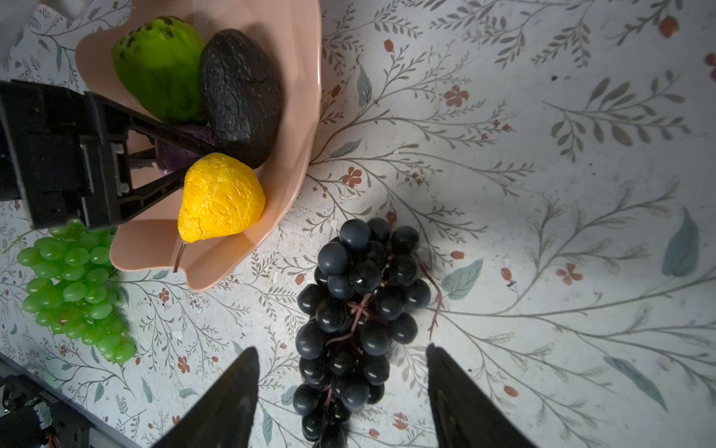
<question>I'd like the distance from the camera to the bumpy lime-green fruit near <155, 55>. Answer in mm. Reply in plain English.</question>
<answer>Maybe 178 mm.</answer>
<question>Planning a pinch grasp on the dark wrinkled avocado: how wide is it? Answer in mm. Reply in plain English.</question>
<answer>I'd estimate 56 mm.</answer>
<question>camera to the small yellow fruit near <225, 199> distance pls
Answer in mm. Reply in plain English.</question>
<answer>It's about 163 mm away.</answer>
<question>What's the camera's distance to the fruit bowl? Answer in mm. Reply in plain English.</question>
<answer>It's roughly 185 mm from the lens.</answer>
